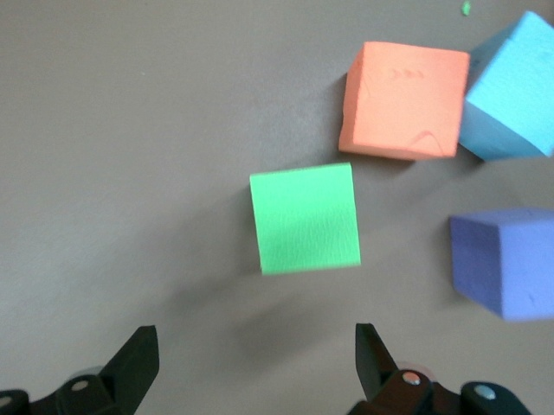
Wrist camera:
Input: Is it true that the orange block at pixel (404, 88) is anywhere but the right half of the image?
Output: no
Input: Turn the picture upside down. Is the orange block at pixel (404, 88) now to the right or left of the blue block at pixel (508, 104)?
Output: right
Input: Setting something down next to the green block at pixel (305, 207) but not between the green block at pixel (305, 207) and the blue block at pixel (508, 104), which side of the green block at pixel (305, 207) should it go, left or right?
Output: left
